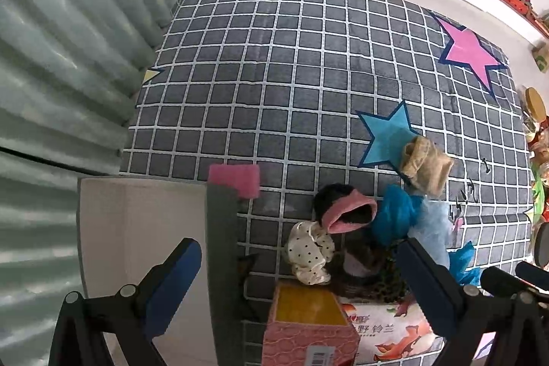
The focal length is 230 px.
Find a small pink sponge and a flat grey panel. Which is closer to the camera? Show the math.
Small pink sponge: pixel (236, 180), depth ≈ 28.9 cm
Flat grey panel: pixel (223, 279), depth ≈ 21.5 cm
Comparison: 21.5 < 28.9
Closer to the camera: flat grey panel
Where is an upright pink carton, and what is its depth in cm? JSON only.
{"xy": [310, 344], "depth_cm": 14.4}
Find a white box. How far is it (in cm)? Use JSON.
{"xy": [148, 256], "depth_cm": 28.0}
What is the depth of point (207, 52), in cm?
33.5
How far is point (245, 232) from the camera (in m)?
0.30
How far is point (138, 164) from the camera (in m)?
0.30
